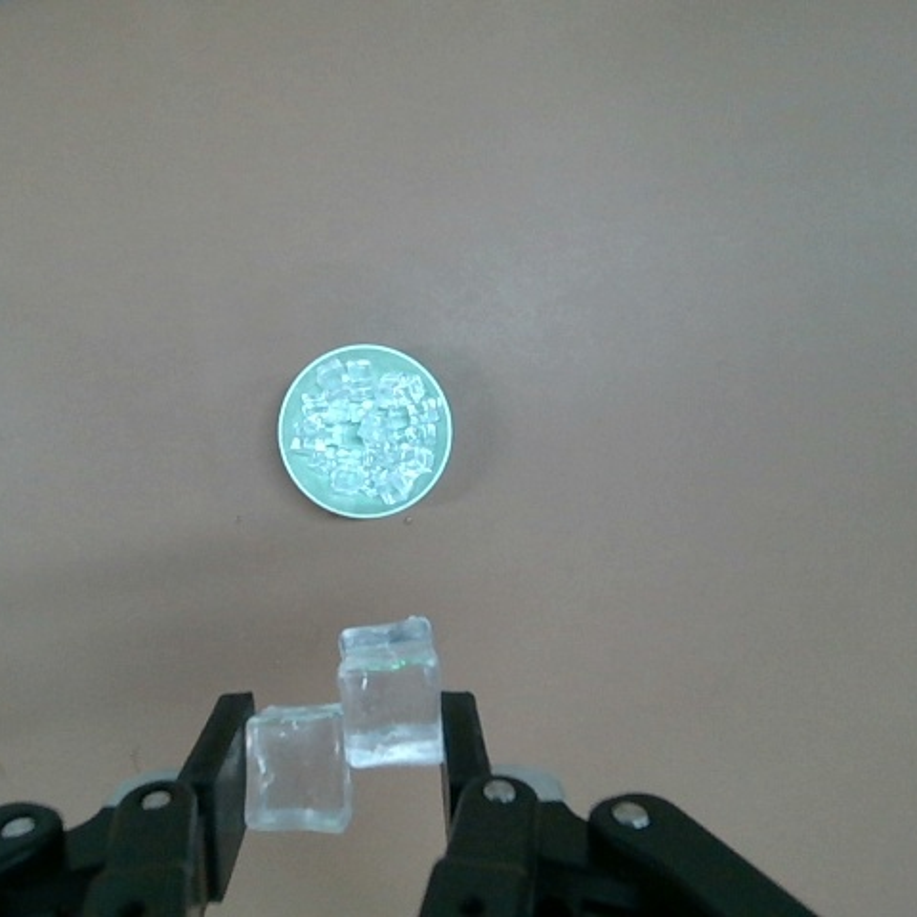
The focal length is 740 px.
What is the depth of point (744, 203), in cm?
61.3
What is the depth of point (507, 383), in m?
0.624
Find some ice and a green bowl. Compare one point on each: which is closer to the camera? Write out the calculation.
Ice: at (298, 778), depth ≈ 15.7 cm
Green bowl: at (386, 362), depth ≈ 58.6 cm
Depths: 15.7 < 58.6
Closer to the camera: ice
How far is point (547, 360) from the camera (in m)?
0.623
